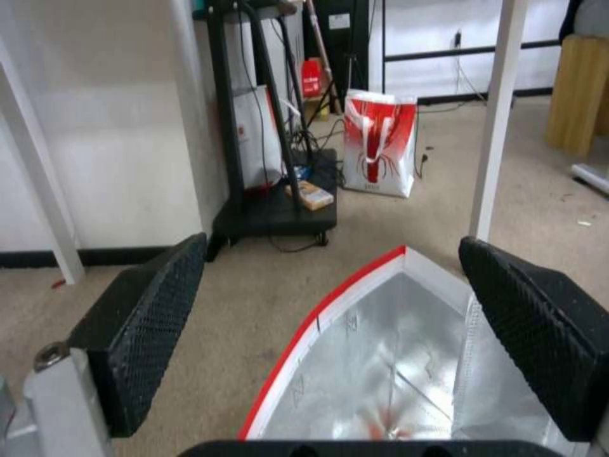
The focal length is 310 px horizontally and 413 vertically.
To fit around the bag at pixel (379,121), the fingers should spread twenty-seven centimetres.
The black stand appears at a camera distance of one hundred three centimetres.
The actual distance between the black stand at pixel (267,213) and the bag at pixel (379,121) is close to fifty-one centimetres.
The range from the camera to the bag at pixel (379,121) is one hundred sixteen centimetres.
